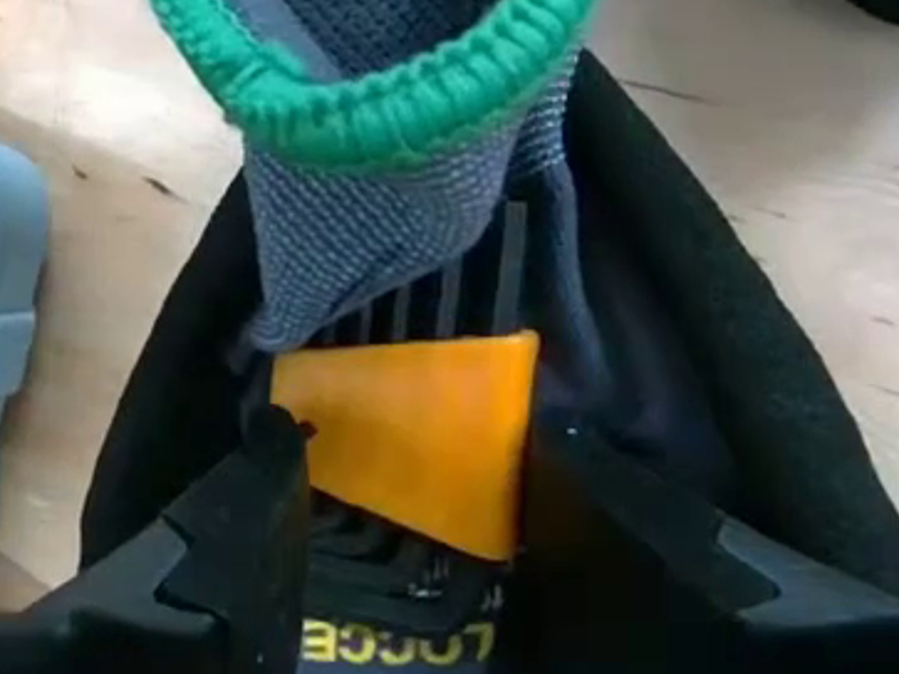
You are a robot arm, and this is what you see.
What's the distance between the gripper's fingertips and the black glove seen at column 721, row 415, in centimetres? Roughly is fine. About 4cm straight-line.
